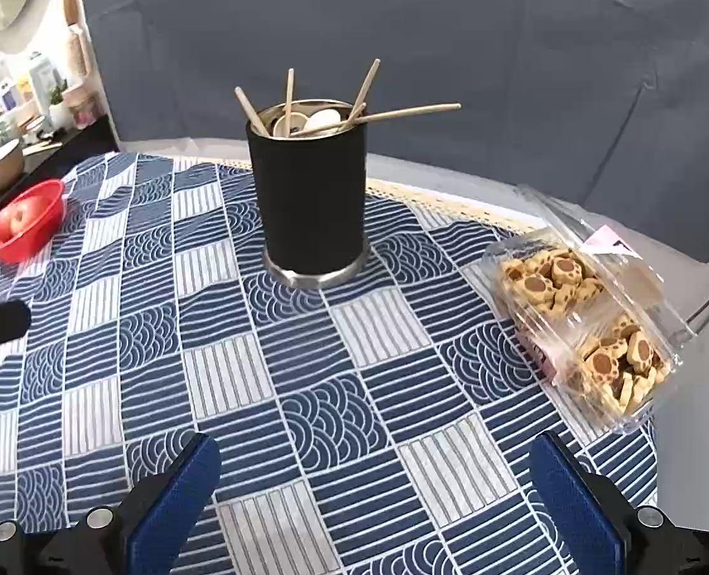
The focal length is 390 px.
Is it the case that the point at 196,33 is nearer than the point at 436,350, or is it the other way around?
the point at 436,350

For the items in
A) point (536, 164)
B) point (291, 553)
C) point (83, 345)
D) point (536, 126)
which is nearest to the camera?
point (291, 553)

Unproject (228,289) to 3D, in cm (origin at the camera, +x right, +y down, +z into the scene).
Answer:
(-13.2, 0.0, 39.2)

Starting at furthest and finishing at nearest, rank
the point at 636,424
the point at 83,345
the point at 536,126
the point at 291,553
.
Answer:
the point at 536,126, the point at 83,345, the point at 636,424, the point at 291,553

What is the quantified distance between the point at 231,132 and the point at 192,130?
0.303 ft

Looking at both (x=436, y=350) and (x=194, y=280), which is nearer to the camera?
(x=436, y=350)

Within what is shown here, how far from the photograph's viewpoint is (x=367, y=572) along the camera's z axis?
21.2 cm

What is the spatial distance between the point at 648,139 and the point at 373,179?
1.268 ft

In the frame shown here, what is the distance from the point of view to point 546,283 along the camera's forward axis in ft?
1.11

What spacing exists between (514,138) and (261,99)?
381 mm

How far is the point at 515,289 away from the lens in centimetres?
34.1

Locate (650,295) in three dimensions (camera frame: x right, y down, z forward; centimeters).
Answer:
(21.4, -0.1, 22.3)

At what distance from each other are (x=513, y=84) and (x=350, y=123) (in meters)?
0.26

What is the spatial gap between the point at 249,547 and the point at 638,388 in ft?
1.11

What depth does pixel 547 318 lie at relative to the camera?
0.31 metres

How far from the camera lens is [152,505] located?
0.07 metres

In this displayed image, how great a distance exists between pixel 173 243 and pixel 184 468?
0.42 m

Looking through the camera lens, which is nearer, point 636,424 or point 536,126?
point 636,424

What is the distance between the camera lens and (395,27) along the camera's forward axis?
16.12 inches

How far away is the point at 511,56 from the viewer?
0.38 m

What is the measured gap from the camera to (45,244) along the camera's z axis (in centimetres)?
46.6

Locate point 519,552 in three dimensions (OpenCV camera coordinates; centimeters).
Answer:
(11.8, 18.8, 21.3)

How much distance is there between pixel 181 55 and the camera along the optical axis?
52.7 cm
